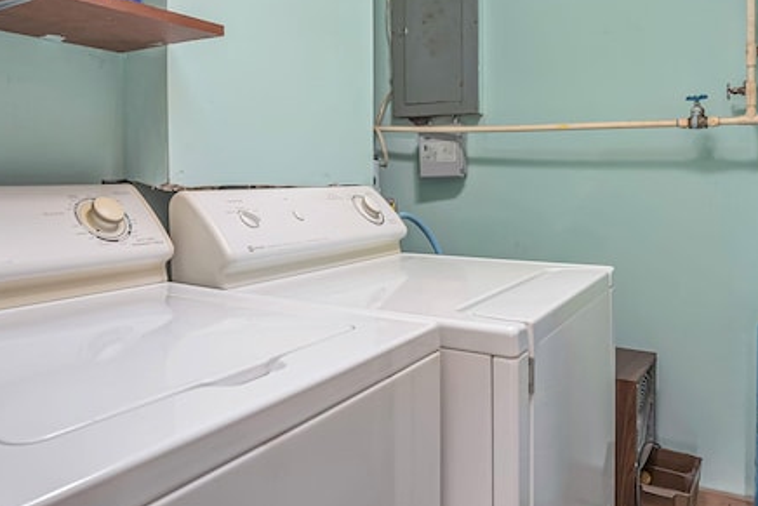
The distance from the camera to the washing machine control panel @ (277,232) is 1.51 meters.
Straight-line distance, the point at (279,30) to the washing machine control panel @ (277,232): 0.56 meters.
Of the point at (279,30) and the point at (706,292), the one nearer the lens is the point at (279,30).
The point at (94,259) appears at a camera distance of 1.28 meters.
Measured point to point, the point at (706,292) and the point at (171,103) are 1.67 meters apart.
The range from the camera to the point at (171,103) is 1.53 meters.
